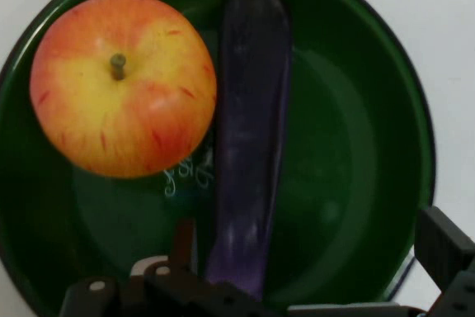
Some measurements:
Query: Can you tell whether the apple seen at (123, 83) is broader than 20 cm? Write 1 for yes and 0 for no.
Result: 0
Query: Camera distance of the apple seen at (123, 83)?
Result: 20.6 cm
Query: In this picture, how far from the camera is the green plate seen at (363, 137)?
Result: 26.7 cm
